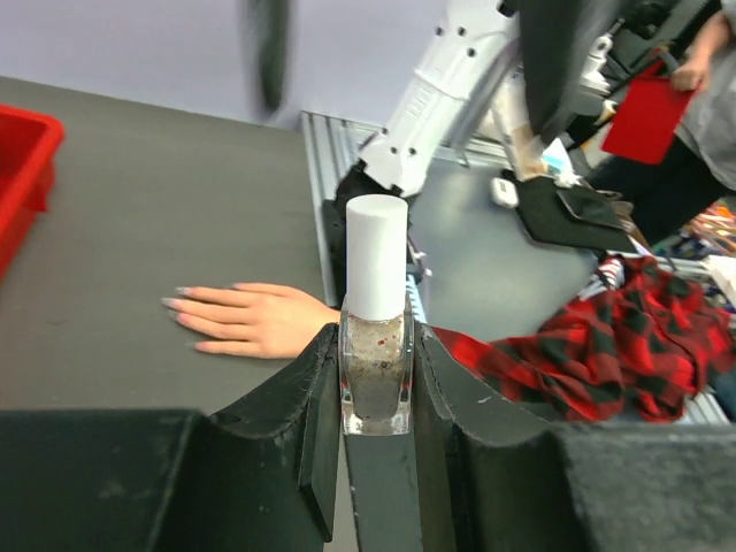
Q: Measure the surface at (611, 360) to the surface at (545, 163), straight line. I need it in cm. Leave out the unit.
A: 42.4
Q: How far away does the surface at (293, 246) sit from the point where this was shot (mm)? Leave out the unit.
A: 578
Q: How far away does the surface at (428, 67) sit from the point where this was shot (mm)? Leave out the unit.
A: 406
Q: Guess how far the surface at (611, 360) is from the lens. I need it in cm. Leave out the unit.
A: 52.5
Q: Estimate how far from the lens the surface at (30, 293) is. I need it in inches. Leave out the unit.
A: 16.8
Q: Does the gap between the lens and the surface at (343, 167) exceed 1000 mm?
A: no
